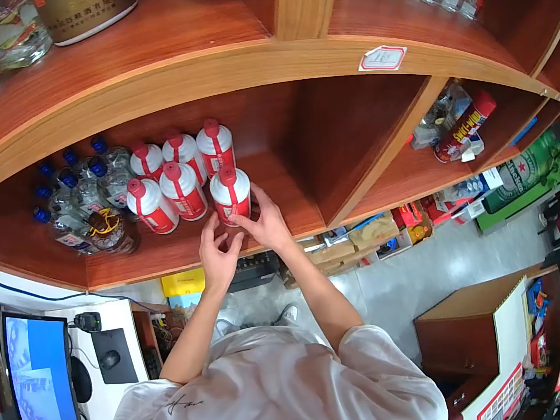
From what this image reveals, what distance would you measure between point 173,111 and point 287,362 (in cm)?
49.7

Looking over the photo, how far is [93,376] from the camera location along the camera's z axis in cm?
55.6

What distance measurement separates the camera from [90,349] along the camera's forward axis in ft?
1.942

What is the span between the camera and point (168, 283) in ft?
3.848

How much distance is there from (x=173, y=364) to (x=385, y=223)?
855mm

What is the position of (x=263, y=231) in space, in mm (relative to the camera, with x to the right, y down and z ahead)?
(-31, 41, 477)

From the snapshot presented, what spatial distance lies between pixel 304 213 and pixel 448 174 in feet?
1.749

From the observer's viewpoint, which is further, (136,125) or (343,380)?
(136,125)

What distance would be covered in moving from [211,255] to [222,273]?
0.041 m

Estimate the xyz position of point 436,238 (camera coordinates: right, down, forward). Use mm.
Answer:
(1239, 219, 1700)

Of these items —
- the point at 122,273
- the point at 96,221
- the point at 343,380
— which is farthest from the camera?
the point at 122,273

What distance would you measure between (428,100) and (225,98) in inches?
16.20

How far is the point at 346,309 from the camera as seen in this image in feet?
1.391

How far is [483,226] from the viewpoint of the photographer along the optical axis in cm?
178.9

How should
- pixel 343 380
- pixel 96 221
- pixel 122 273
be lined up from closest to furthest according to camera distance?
pixel 343 380 < pixel 96 221 < pixel 122 273

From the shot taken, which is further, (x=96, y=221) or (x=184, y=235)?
(x=184, y=235)

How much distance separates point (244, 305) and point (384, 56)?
1584mm

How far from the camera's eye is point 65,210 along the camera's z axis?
15.86 inches

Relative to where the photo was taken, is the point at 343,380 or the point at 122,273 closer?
the point at 343,380

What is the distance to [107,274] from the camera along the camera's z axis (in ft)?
1.608

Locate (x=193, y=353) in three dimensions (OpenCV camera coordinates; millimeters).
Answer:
(-150, 263, 386)

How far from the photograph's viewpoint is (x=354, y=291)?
1615 millimetres

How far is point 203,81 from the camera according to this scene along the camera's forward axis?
12.6 centimetres
